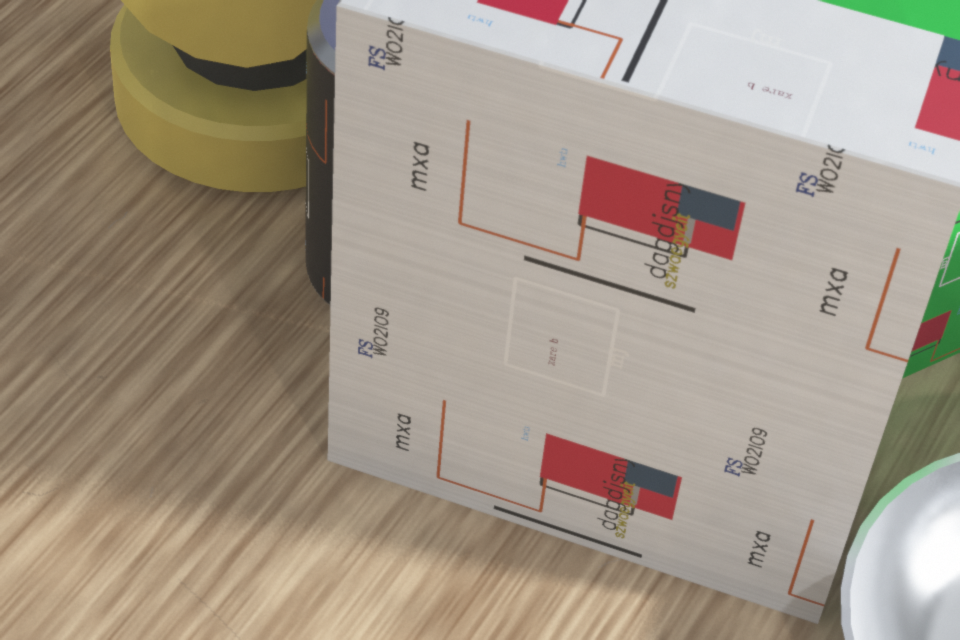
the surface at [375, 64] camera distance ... 57 centimetres.
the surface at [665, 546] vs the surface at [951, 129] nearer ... The surface at [951, 129].
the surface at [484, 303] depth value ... 63 centimetres.
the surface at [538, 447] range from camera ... 67 centimetres.
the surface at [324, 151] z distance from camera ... 70 centimetres.
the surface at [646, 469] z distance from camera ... 66 centimetres.
